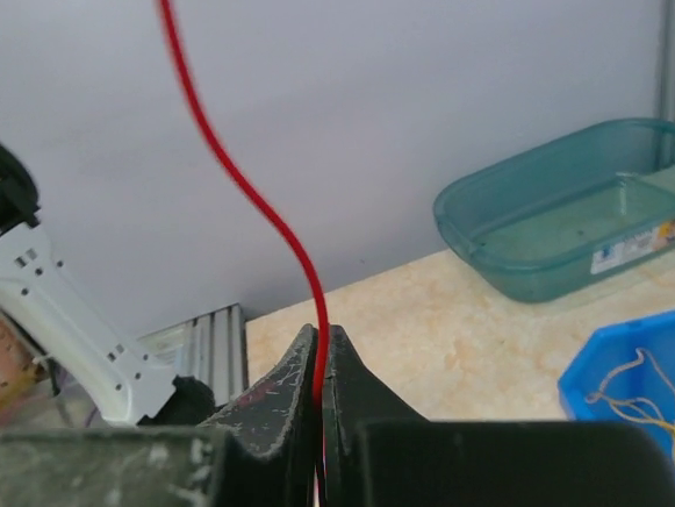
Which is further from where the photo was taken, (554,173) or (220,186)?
(554,173)

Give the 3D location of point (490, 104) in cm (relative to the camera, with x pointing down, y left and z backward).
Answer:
(-21.3, -21.9, -71.9)

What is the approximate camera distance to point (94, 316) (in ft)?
1.40

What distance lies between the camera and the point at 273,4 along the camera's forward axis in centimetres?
60.5

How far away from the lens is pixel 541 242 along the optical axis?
2.344ft

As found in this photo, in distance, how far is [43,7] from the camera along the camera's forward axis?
56.3 centimetres

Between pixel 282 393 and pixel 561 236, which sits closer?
pixel 282 393

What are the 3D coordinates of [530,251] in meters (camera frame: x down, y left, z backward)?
(-0.002, -0.271, -0.704)

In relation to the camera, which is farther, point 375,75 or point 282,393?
point 375,75

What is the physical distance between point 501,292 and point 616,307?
0.435ft

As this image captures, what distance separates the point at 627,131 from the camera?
2.519 ft

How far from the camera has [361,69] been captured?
2.174 ft

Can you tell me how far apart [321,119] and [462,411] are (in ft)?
1.35

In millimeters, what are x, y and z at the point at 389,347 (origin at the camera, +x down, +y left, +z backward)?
(120, -67, -641)

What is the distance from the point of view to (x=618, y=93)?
0.75m

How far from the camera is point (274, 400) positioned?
0.09 metres

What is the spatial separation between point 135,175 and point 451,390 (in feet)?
1.61

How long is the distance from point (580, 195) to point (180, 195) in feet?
1.96

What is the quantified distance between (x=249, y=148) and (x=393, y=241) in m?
0.27

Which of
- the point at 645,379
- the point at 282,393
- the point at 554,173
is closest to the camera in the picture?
the point at 282,393

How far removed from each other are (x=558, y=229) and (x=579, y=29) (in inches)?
10.82

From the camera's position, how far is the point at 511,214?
2.539 feet

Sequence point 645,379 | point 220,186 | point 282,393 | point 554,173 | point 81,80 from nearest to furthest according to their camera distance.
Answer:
point 282,393, point 645,379, point 81,80, point 220,186, point 554,173
